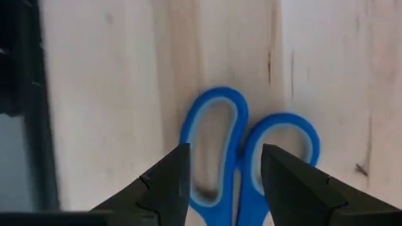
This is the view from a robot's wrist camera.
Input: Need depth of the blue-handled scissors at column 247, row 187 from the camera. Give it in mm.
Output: 143
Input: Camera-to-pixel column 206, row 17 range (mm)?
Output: 146
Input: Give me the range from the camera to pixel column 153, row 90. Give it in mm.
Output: 154
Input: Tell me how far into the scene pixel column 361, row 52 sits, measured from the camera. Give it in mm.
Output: 137
